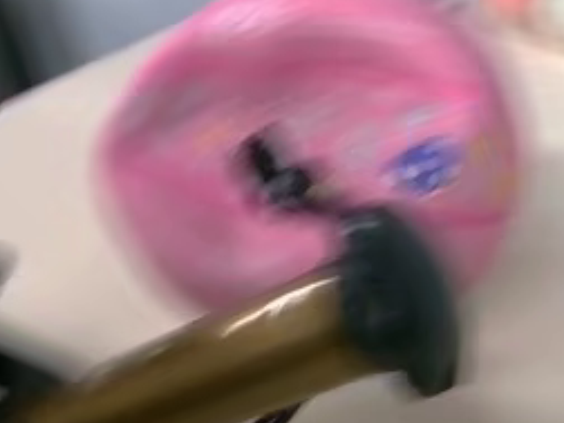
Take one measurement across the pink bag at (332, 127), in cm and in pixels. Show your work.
Physical size ≈ 16.4 cm
Opposite edges: (100, 149), (506, 111)
Size in the image = √((506 − 100)² + (149 − 111)²) = 408 px
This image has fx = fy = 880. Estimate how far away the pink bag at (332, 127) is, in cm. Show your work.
Depth = focal length × physical size ÷ size in the image = 880 × 16.4 ÷ 408 = 35.4 cm
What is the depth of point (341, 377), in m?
0.210
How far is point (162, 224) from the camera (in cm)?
35.6
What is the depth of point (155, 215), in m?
0.361
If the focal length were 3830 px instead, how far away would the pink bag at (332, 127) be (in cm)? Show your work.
Depth = focal length × physical size ÷ size in the image = 3830 × 16.4 ÷ 408 = 154.0 cm
